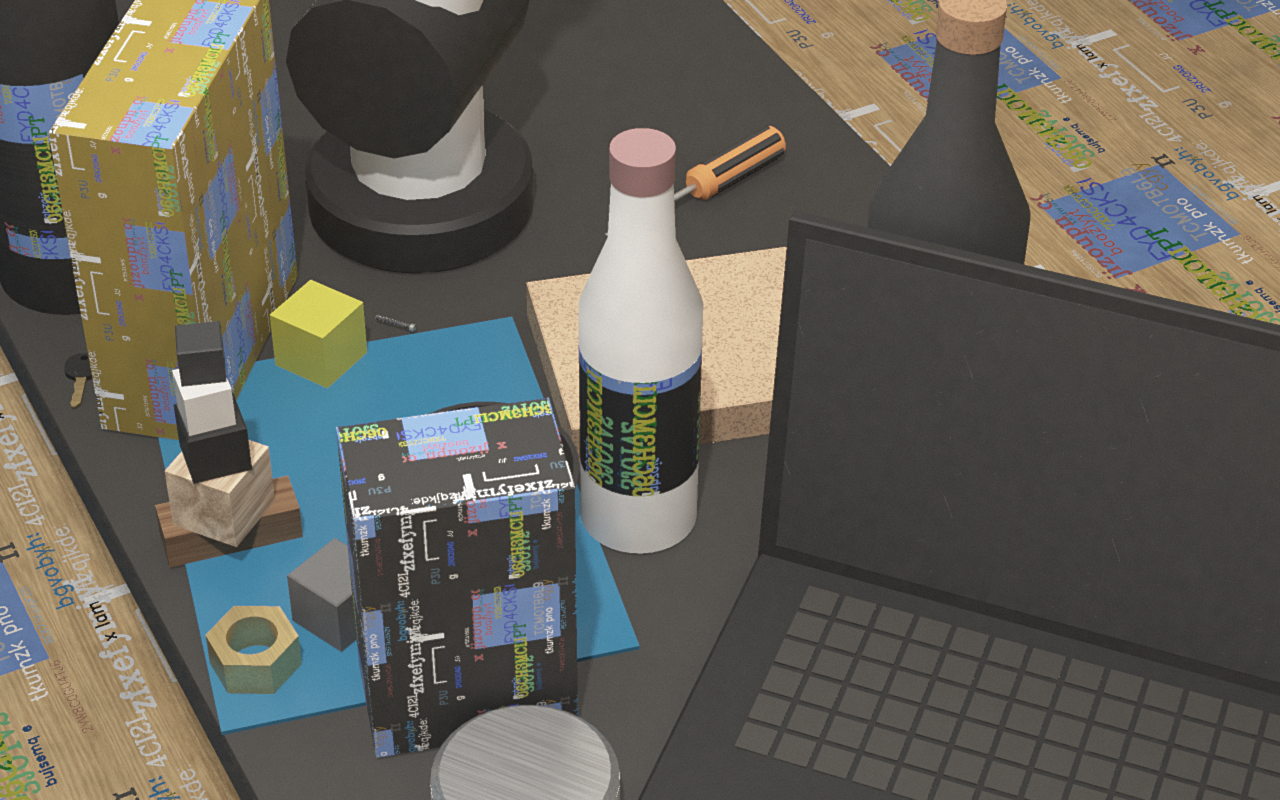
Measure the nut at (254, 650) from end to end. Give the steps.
Physical span ~ 4.3 cm
Endpoints: (208, 650), (299, 650)
Apparent span = 299 - 208 = 91 px
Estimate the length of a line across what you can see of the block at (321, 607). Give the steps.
Physical span ~ 4.4 cm
Endpoints: (316, 552), (325, 641)
Apparent span = sqrt((325 - 316)**2 + (641 - 552)**2) = 89 px
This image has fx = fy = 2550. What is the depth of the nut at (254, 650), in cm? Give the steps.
Distance from the camera = focal length * physical span / apparent span = 2550 * 4.3 / 91 = 120.5 cm
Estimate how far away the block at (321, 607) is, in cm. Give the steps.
Distance from the camera = focal length * physical span / apparent span = 2550 * 4.4 / 89 = 126.1 cm
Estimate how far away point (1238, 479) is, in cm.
115.0
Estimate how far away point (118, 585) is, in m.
2.150
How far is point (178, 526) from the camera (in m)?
1.272
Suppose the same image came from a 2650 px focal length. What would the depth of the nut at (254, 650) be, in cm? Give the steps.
Distance from the camera = focal length * physical span / apparent span = 2650 * 4.3 / 91 = 125.2 cm
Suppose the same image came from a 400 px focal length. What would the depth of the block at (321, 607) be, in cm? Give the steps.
Distance from the camera = focal length * physical span / apparent span = 400 * 4.4 / 89 = 19.8 cm
